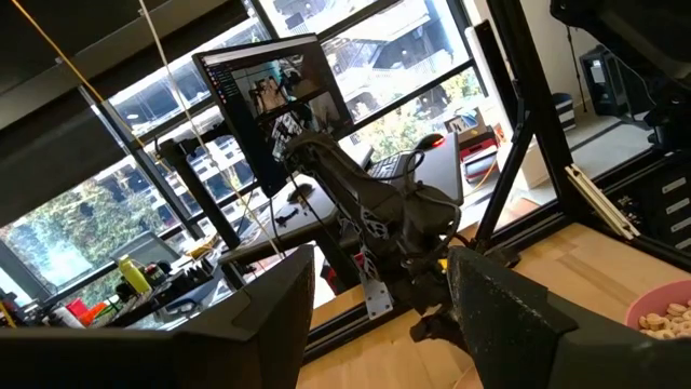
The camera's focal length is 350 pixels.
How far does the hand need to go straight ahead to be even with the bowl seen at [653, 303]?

226 millimetres in the pointing direction.

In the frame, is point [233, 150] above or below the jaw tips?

In the frame, point [233, 150] is above the jaw tips.

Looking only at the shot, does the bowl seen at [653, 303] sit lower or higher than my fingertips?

In the shot, the bowl seen at [653, 303] appears lower than the fingertips.

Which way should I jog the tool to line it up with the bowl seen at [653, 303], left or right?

It's right for the bowl seen at [653, 303].

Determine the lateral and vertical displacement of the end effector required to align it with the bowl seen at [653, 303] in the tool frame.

You'd move 328 millimetres right and 185 millimetres down.

